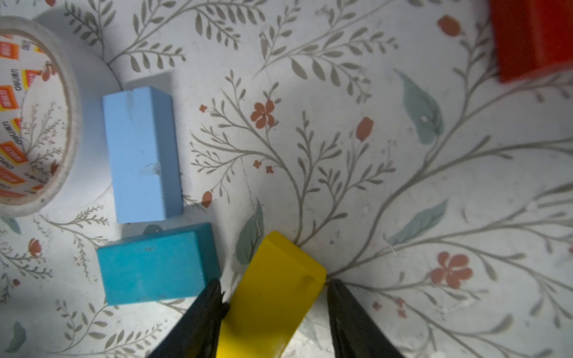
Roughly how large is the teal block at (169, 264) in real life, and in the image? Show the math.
True span ≈ 6.1 cm
Edges: (102, 278), (216, 256)
Span in pixels = √((216 − 102)² + (278 − 256)²) = 116 px
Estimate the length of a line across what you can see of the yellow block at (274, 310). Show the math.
True span ≈ 2.9 cm
Edges: (236, 289), (299, 324)
Span in pixels = √((299 − 236)² + (324 − 289)²) = 72 px
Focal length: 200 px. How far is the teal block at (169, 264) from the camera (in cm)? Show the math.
Depth = focal length × true span / span in pixels = 200 × 6.1 / 116 = 10.5 cm
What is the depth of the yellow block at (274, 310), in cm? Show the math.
Depth = focal length × true span / span in pixels = 200 × 2.9 / 72 = 8.1 cm
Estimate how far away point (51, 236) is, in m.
0.130
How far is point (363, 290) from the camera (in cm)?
9.5
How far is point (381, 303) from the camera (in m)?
0.094
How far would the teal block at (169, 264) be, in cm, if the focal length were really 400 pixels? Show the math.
Depth = focal length × true span / span in pixels = 400 × 6.1 / 116 = 21.0 cm
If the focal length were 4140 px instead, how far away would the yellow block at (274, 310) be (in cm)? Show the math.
Depth = focal length × true span / span in pixels = 4140 × 2.9 / 72 = 166.8 cm
